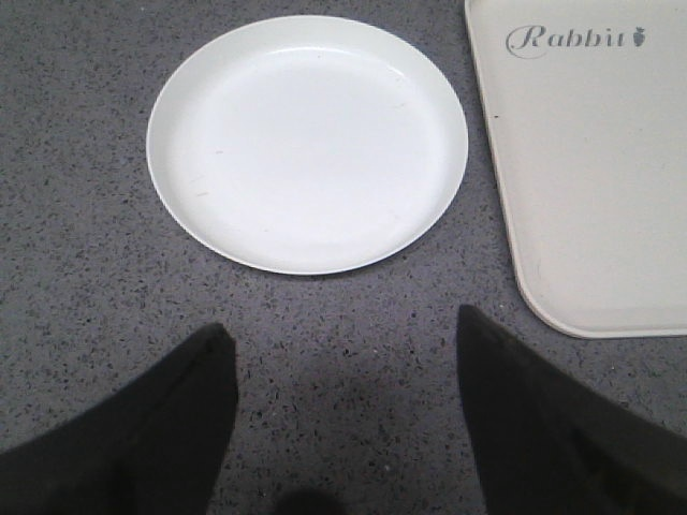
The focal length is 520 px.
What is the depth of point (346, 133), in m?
0.329
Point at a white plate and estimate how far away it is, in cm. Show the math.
Position in the image: (308, 136)
Edges: (147, 145), (467, 145)
Size in the image = 467 - 147 = 320 px
Physical size ≈ 18.3 cm
Depth = focal length * physical size / size in the image = 520 * 18.3 / 320 = 29.7 cm
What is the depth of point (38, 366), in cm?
25.9
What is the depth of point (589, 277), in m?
0.287
